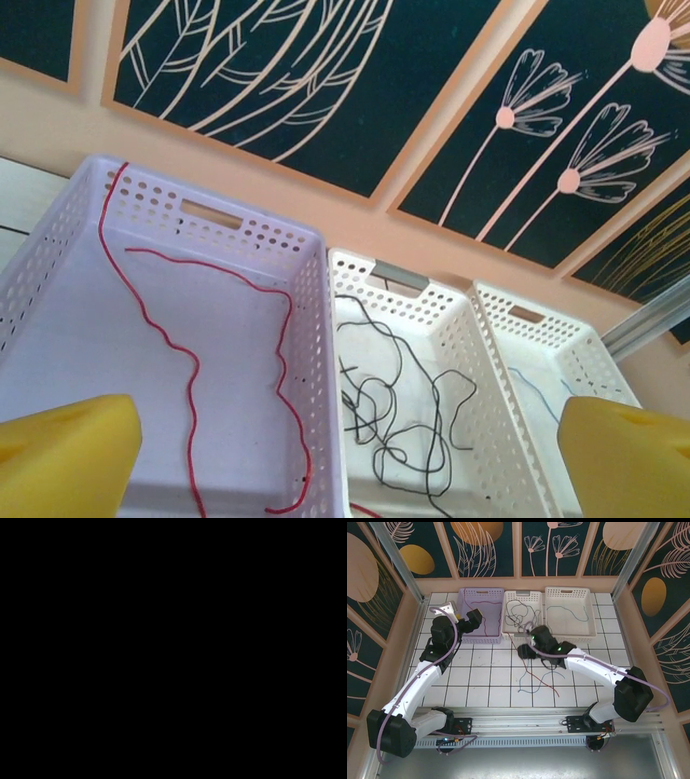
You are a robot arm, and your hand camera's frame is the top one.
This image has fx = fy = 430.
1. Is the basket @ (65, 325) at less than 70 cm from the camera?
yes
2. Is point (489, 263) at less than 30 cm from the camera?
no
3. Is point (626, 113) at less than 90 cm from the camera?
yes
4. Is point (463, 490) at less than 20 cm from the camera?
no
5. Is point (66, 117) at less than 100 cm from the camera?
yes
